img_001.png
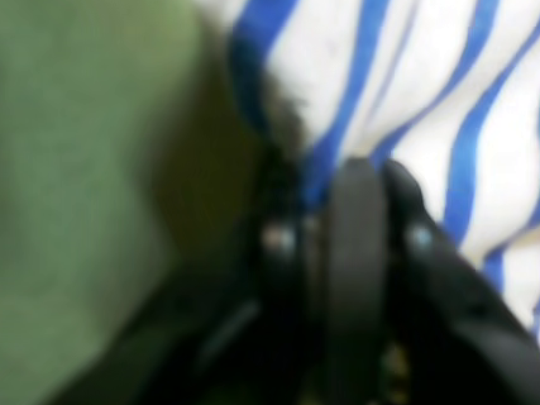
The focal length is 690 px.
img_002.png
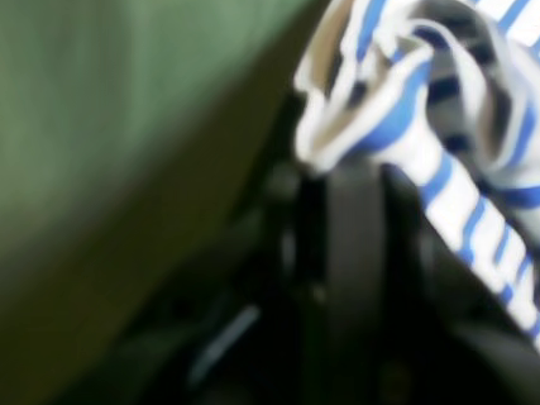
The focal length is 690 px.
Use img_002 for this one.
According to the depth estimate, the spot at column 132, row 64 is 8.2 in from the camera.
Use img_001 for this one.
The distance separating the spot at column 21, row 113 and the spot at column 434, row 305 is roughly 4.0 in.
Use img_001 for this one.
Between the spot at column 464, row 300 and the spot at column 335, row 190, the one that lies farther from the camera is the spot at column 335, row 190.
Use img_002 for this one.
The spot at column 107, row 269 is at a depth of 8.1 in.
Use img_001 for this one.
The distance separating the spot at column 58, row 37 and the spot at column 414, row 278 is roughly 3.9 in.
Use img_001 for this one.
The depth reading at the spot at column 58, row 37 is 6.0 in.
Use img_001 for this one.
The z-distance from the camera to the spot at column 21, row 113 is 5.9 in.
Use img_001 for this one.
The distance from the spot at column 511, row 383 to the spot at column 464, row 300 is 0.7 in.
